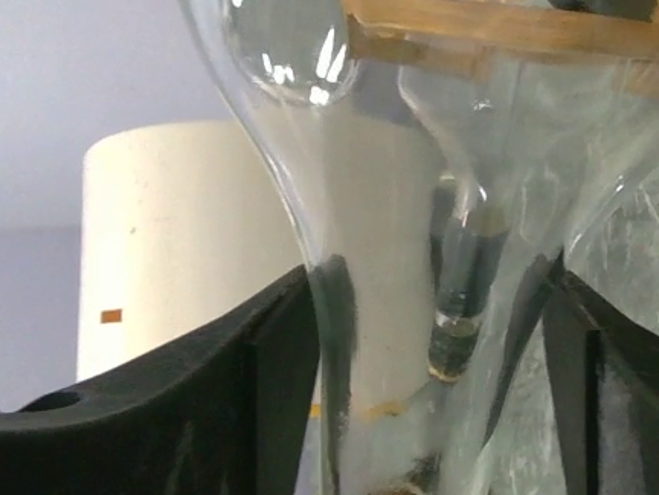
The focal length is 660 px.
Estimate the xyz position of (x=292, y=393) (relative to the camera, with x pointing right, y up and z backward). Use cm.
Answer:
(-0.6, -2.7, -12.9)

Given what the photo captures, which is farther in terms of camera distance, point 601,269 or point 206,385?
point 601,269

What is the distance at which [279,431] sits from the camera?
12.1cm

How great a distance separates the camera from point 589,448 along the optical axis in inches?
3.78

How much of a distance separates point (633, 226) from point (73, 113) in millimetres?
455

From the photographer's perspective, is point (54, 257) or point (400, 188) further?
point (54, 257)

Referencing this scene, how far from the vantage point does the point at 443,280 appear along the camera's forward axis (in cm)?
10.8

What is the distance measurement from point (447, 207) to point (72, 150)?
606 mm

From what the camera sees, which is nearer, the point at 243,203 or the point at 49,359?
the point at 243,203

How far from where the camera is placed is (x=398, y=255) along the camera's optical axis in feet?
0.35

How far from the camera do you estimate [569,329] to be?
0.365ft

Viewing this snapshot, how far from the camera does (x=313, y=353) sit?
141 mm

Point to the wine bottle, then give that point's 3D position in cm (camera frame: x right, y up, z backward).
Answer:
(411, 225), at (1.3, 0.3, -10.3)

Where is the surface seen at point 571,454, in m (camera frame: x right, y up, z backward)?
(0.042, -0.037, -0.113)

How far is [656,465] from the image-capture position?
6.3 cm

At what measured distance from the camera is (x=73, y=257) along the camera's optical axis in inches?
32.34

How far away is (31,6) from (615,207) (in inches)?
15.14

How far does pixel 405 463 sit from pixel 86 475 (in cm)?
6.8
